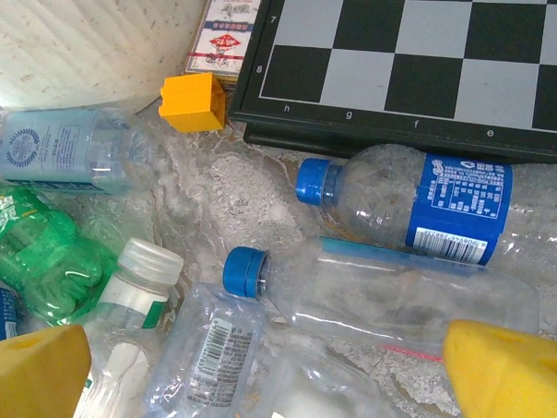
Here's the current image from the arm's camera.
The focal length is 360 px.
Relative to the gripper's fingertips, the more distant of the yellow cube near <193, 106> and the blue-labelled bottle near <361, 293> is the yellow cube.
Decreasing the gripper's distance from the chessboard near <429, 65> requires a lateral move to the right.
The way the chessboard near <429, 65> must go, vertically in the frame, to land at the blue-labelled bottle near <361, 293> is down.
